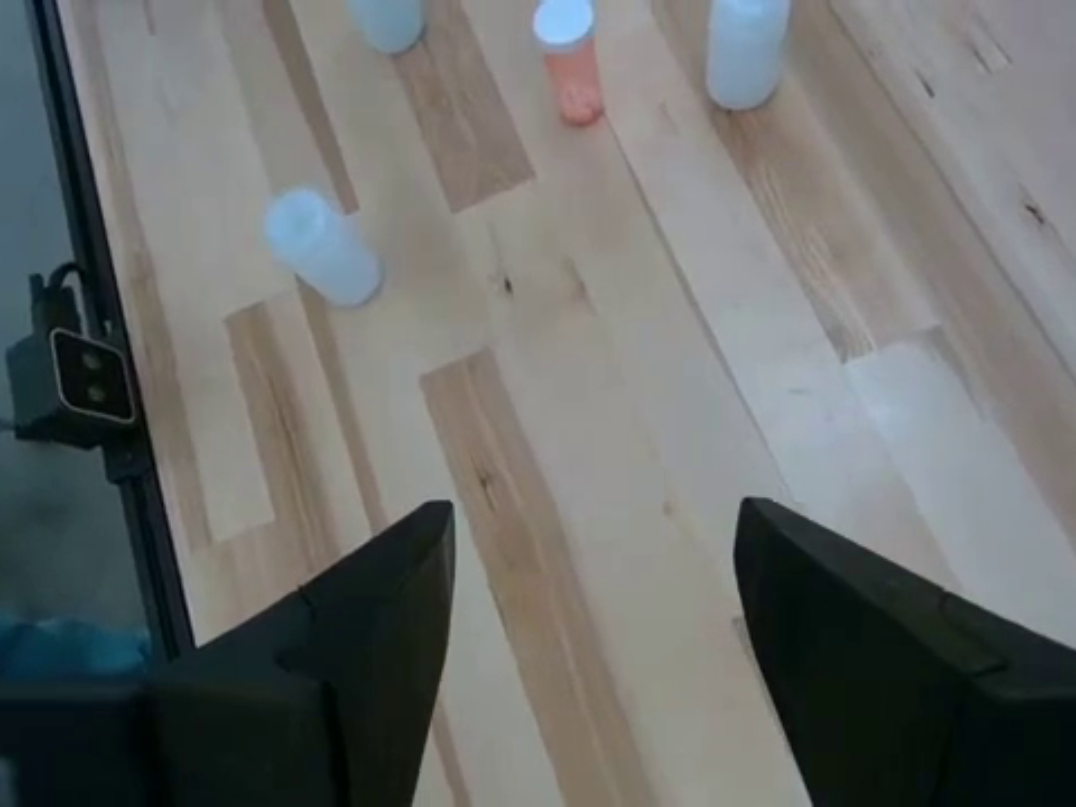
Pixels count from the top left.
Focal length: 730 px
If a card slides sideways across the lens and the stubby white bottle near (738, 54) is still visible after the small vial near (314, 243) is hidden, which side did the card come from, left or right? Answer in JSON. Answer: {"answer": "left"}
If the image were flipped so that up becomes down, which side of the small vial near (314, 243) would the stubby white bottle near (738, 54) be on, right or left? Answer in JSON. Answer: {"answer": "right"}
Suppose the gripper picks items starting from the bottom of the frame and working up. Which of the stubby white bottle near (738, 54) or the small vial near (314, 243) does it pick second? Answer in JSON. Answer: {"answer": "the stubby white bottle"}
